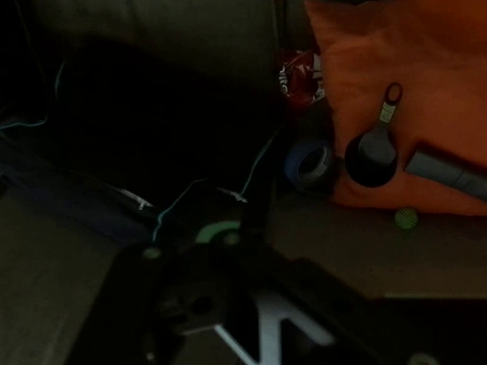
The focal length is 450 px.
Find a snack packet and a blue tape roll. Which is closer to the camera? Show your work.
Snack packet: pixel (300, 79), depth ≈ 75.2 cm
Blue tape roll: pixel (306, 164), depth ≈ 86.3 cm
Comparison: 75.2 < 86.3
Answer: snack packet
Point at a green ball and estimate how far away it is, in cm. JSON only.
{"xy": [406, 218], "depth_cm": 76.4}
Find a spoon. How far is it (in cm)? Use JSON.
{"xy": [370, 164], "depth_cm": 69.0}
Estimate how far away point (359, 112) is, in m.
0.67
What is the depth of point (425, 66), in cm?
61.1
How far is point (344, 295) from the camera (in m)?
0.09
